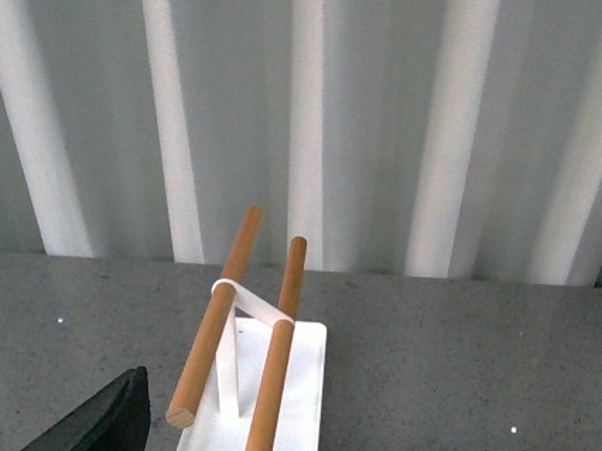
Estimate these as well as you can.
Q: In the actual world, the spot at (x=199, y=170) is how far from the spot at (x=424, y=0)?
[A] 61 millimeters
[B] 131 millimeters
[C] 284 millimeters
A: C
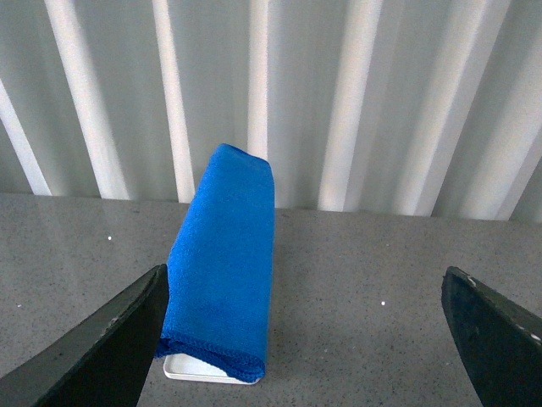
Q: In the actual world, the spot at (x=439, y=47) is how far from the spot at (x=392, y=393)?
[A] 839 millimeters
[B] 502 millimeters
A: B
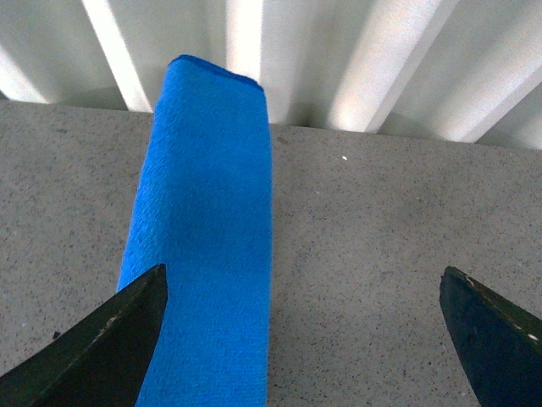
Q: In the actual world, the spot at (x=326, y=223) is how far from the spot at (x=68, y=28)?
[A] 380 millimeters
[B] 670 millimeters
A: A
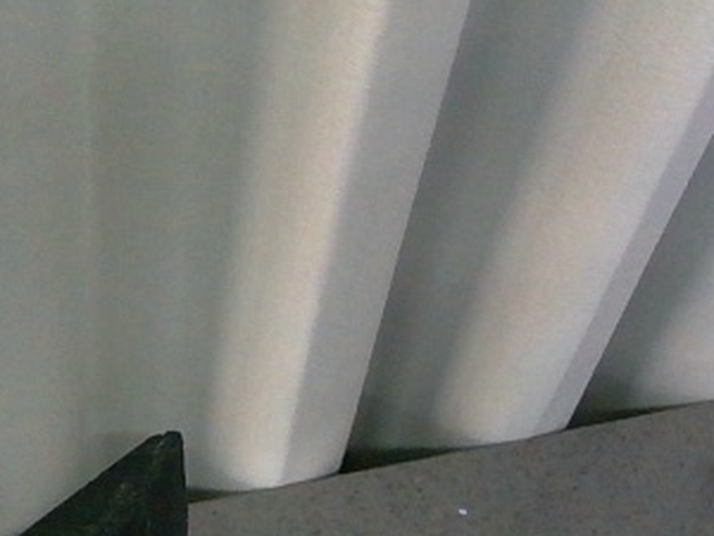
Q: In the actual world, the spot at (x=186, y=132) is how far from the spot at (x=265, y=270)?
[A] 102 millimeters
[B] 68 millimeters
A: B
